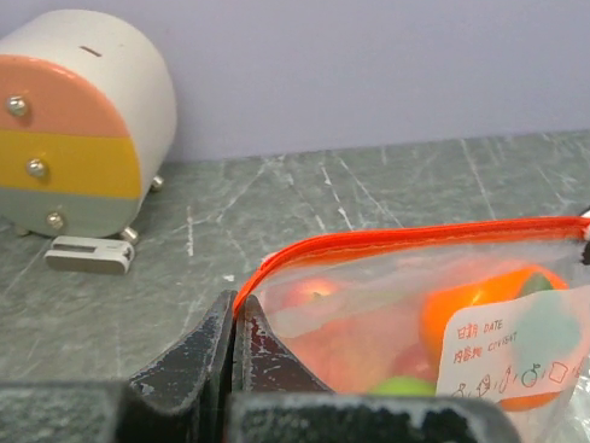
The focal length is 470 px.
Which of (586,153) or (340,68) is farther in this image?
(586,153)

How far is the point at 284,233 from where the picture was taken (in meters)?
0.656

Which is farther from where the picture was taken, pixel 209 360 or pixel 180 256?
pixel 180 256

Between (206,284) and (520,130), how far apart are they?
660mm

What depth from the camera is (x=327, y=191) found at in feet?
2.412

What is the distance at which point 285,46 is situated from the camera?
27.26 inches

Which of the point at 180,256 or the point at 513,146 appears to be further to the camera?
the point at 513,146

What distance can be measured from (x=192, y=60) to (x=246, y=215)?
23.3cm

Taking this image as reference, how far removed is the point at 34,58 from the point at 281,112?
38.9 cm

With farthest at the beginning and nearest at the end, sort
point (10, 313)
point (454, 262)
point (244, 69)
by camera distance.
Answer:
1. point (244, 69)
2. point (10, 313)
3. point (454, 262)

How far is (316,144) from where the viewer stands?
0.818 metres

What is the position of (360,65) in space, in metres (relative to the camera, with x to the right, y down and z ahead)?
(0.098, -0.236, 0.738)

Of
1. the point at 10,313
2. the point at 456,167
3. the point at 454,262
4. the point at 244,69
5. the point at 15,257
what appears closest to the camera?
the point at 454,262

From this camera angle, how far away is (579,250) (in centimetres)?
24.3

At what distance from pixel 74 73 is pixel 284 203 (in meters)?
0.343

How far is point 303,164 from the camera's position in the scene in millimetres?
787

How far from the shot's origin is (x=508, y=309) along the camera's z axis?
0.215 meters

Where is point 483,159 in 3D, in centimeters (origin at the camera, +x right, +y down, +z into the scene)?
(31.7, -10.3, 82.9)

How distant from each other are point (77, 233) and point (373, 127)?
504mm

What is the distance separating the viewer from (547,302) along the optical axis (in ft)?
0.743

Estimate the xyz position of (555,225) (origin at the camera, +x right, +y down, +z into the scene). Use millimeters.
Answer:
(125, 2, 235)

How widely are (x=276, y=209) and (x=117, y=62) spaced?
292 millimetres

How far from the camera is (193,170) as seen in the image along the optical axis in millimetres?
758
